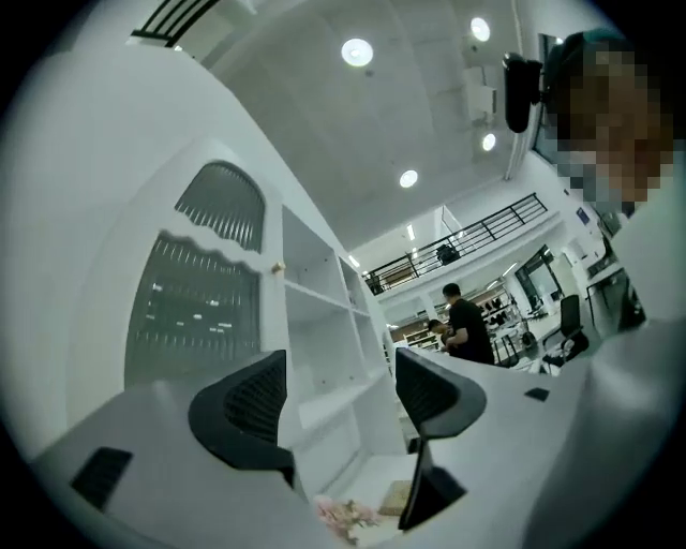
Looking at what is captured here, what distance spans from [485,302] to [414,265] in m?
2.539

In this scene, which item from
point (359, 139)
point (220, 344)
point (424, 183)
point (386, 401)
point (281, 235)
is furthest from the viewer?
point (424, 183)

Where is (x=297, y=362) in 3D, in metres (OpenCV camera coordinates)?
(-0.193, 0.388, 0.632)

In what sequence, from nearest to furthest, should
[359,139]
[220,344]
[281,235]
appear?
[220,344], [281,235], [359,139]

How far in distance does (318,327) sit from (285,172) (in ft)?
5.142

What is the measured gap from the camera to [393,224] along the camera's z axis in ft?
20.143

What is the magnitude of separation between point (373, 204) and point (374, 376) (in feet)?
21.883

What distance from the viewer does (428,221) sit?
6.802 m

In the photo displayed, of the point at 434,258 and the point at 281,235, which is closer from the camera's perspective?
the point at 281,235

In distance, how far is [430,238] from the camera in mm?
7861

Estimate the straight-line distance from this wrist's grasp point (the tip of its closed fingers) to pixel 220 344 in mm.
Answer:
201

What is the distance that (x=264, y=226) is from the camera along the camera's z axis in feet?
1.241

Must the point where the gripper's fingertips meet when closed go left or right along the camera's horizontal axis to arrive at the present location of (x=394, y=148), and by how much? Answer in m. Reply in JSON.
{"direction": "right", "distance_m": 1.653}

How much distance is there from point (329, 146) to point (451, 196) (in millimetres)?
4685

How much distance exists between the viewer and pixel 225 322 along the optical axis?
8.21 inches

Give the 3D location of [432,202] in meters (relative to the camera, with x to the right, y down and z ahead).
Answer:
(3.427, -2.701, 5.423)

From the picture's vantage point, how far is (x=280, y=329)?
0.294 metres

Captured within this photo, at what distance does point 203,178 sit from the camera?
9.69 inches

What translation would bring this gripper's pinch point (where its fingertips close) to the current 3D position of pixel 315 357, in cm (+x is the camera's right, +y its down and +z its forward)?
(-13.2, 34.3, 59.2)

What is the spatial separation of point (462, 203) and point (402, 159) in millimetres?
2770

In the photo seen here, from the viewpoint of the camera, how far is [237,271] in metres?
0.264

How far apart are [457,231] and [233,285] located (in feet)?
22.459

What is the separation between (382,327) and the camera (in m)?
2.259

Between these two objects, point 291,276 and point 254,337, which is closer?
point 254,337

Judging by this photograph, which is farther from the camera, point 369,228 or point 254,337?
point 369,228

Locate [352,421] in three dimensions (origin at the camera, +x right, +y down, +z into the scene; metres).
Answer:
(0.058, 0.881, 0.757)

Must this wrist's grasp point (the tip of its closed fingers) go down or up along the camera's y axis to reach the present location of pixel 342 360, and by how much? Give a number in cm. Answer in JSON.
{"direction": "down", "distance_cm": 32.5}
